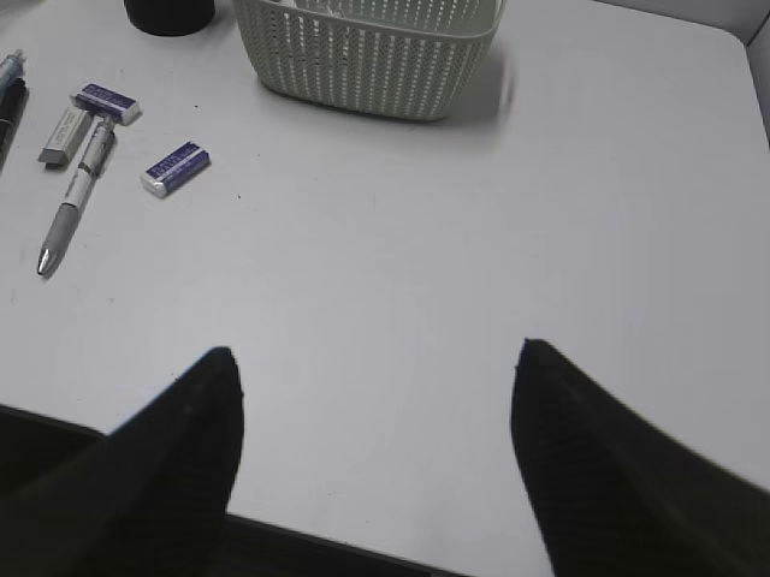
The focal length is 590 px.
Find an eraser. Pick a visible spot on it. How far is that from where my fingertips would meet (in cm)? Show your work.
Where the fingertips would meet: pixel (381, 389), depth ≈ 12.1 cm
Eraser: pixel (188, 159), depth ≈ 43.4 cm
Ahead = object depth - fingertip depth = 43.4 - 12.1 = 31.3 cm
Right of the fingertips ≈ -14.4 cm
Down from the fingertips ≈ -10.3 cm
Distance = √(ahead² + right² + down²) = √(31.3² + (-14.4)² + (-10.3)²) = 36.0 cm
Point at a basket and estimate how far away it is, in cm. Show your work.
Location: (400, 59)
Edges: (250, 60), (479, 60)
Size in pixels = 479 - 250 = 229 px
Real size ≈ 18.1 cm
Depth = focal length · real size / size in pixels = 590 · 18.1 / 229 = 46.6 cm
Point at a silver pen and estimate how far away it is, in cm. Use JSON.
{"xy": [89, 168], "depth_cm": 42.3}
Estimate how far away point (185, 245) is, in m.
0.40
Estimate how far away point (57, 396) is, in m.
0.34
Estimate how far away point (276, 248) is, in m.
0.41
